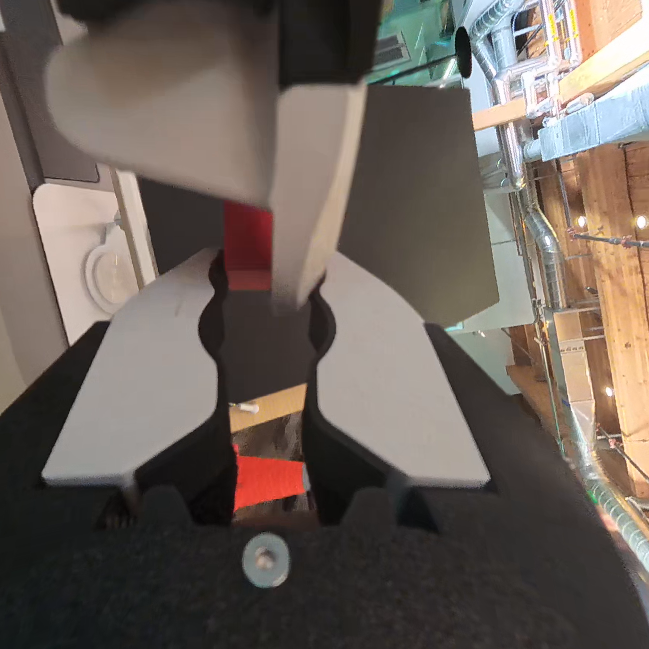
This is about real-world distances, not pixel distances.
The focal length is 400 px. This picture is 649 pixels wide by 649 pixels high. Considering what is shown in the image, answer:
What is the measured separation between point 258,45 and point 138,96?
2.4 centimetres

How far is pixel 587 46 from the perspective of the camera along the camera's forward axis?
14.019 ft

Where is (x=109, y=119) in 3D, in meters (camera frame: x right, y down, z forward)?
(-0.041, -0.039, 0.067)

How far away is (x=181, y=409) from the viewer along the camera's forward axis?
0.234 ft

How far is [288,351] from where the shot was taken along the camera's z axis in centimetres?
40.1

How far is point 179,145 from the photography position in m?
0.071

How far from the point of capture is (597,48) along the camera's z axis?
4.239 meters

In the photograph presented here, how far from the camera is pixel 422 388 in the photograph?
0.270ft

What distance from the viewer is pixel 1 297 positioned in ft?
1.052

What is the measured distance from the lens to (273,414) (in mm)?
407

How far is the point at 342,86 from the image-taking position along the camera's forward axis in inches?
2.56

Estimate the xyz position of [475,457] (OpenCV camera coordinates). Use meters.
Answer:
(0.023, 0.021, 0.072)

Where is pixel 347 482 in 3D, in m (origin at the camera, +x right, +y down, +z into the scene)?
(0.003, 0.027, 0.076)
